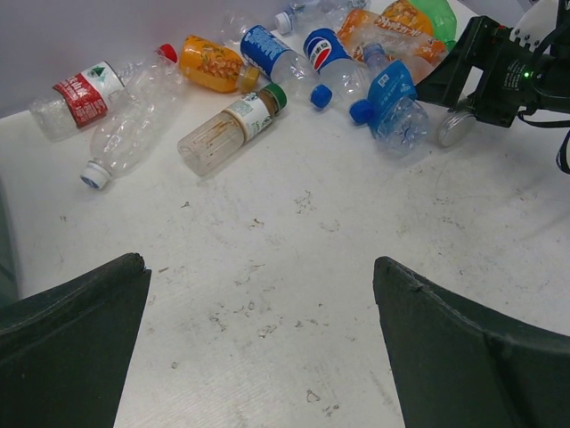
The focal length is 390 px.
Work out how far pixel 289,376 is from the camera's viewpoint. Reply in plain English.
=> Pixel 289,376 is at a depth of 386 mm.
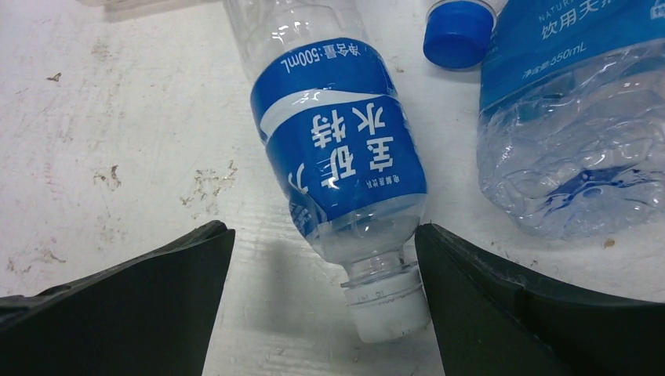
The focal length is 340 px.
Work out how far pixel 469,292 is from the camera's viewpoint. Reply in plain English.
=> Pixel 469,292 is at a depth of 96 mm.
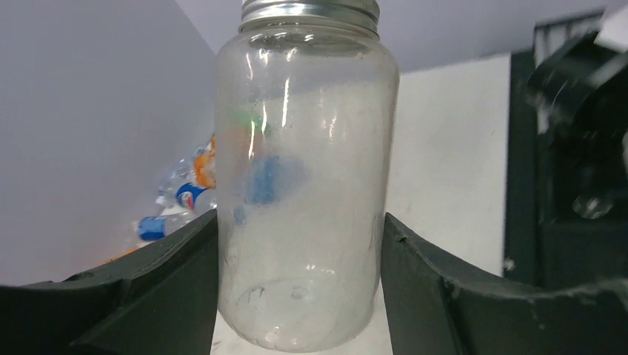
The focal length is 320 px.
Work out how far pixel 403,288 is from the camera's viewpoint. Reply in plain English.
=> Pixel 403,288 is at a depth of 97 mm.
